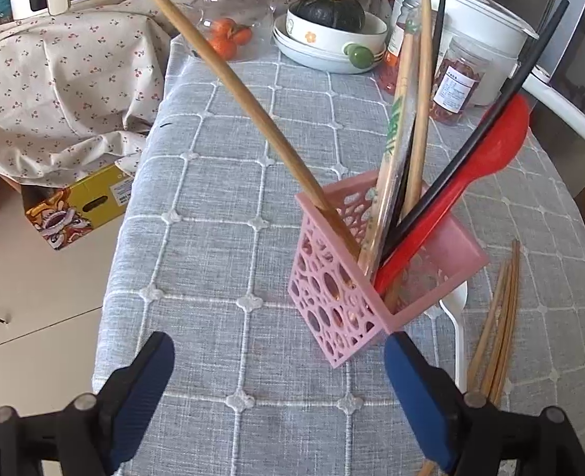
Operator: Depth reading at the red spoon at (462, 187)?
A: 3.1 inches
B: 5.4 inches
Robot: B
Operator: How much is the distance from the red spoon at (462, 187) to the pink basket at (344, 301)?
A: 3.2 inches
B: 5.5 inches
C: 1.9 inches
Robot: A
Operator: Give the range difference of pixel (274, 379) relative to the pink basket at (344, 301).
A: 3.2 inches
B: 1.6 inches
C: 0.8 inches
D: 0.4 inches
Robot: B
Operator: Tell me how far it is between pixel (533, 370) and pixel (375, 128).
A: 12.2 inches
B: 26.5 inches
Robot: A
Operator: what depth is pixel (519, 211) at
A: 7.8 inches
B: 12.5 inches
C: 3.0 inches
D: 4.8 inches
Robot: B
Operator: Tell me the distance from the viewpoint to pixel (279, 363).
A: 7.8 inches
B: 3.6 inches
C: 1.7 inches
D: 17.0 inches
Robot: A
